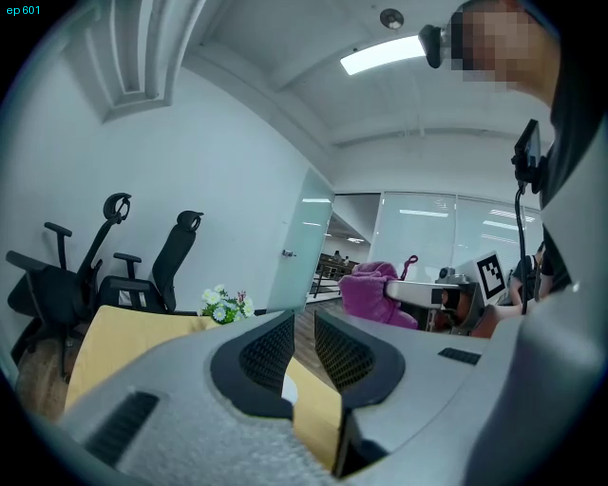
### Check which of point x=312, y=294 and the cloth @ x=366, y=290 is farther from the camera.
point x=312, y=294

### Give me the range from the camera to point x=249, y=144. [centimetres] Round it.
144 cm

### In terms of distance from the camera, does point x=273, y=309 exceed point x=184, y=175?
yes

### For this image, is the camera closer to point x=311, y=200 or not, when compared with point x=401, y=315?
no

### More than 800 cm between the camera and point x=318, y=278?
no

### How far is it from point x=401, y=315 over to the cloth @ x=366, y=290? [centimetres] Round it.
5 cm

